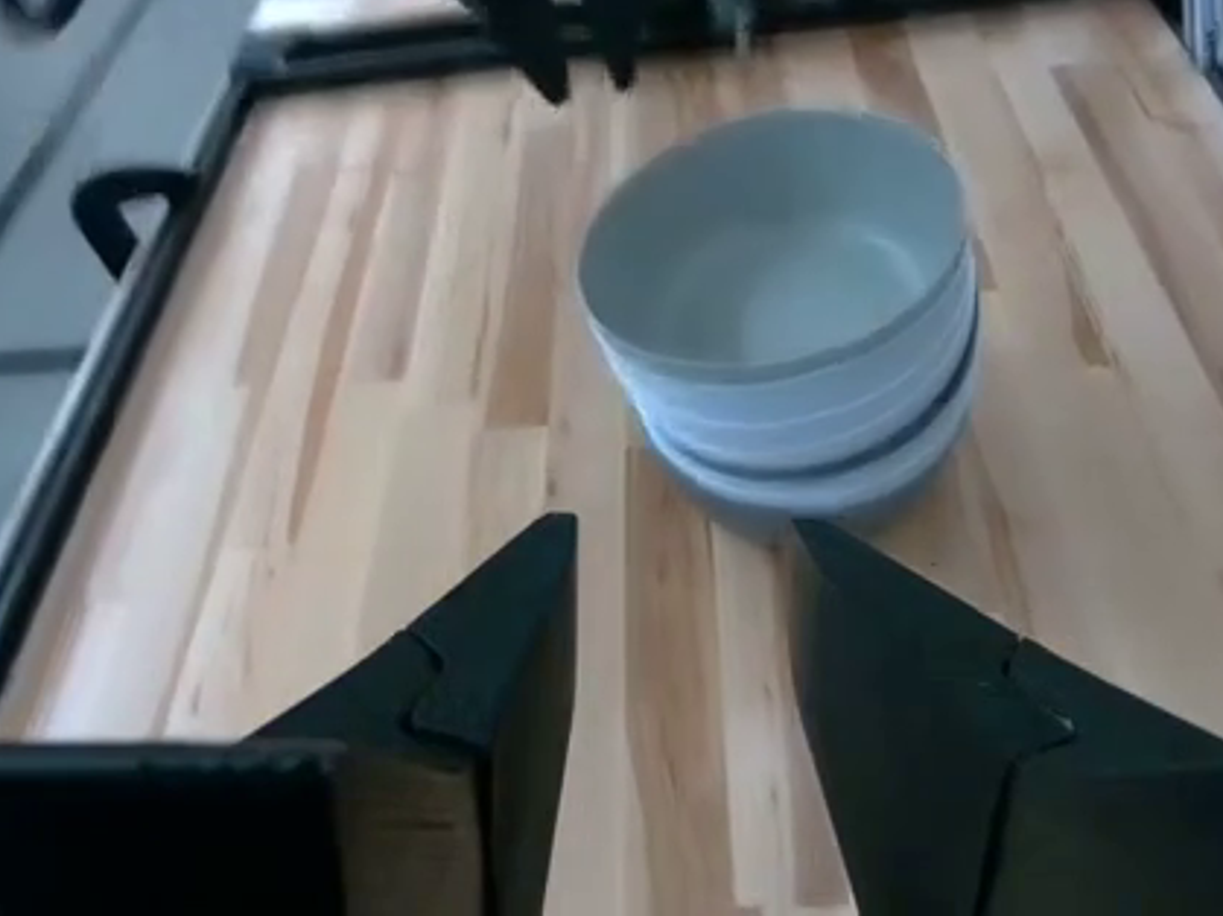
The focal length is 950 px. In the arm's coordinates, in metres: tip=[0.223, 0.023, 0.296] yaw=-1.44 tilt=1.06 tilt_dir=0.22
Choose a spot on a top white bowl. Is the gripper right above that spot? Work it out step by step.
Top white bowl: at (774, 243)
Spot straight below the gripper: below the image
Offset right in the image ~ 0.034 m
Offset up in the image ~ 0.281 m
Image right, in the arm's axes = (cos(yaw), sin(yaw)) = (cos(-1.44), sin(-1.44)) = (0.130, -0.991)
Image up, in the arm's axes = (-sin(yaw), cos(yaw)) = (0.991, 0.130)
Move = offset right * image right + offset up * image up = 0.034 * (0.130, -0.991) + 0.281 * (0.991, 0.130) = (0.283, 0.003) m
New position = tip + move = (0.223, 0.023) + (0.283, 0.003) = (0.506, 0.026) m
Distance to move = sqrt(0.283**2 + 0.003**2) = 0.283 m
Lined up (within 0.02 m)? 0.283 >= 0.02, so no
